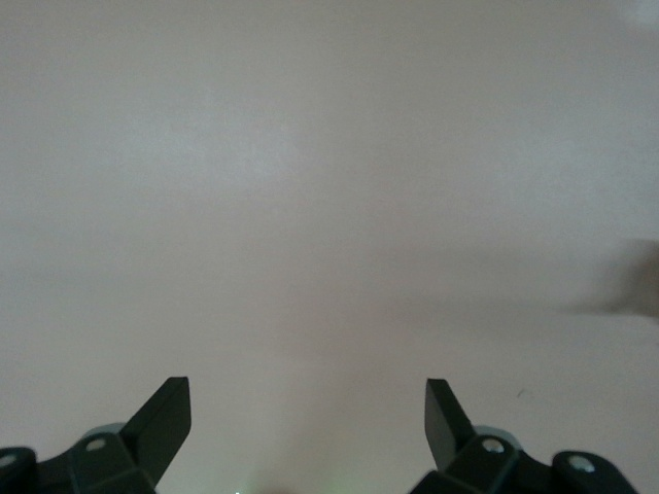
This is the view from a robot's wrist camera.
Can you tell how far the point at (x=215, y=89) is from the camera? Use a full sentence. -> The camera is separated from the point at (x=215, y=89) by 60.3 cm.
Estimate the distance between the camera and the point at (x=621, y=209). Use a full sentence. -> The camera's distance to the point at (x=621, y=209) comes out to 59.9 cm.
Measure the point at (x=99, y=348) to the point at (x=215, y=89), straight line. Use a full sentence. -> As the crow flies, the point at (x=99, y=348) to the point at (x=215, y=89) is 47.2 cm.
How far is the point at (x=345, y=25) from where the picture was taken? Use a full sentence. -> Along the camera's viewing axis, the point at (x=345, y=25) is 58.1 cm out.
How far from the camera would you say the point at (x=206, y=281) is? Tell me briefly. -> The depth of the point at (x=206, y=281) is 64.7 cm.
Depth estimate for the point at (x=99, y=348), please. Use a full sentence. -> The estimated depth of the point at (x=99, y=348) from the camera is 67.3 cm.
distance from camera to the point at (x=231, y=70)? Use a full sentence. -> The range from the camera to the point at (x=231, y=70) is 59.7 cm.
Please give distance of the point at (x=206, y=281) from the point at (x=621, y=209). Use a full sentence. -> The distance of the point at (x=206, y=281) from the point at (x=621, y=209) is about 65.4 cm.
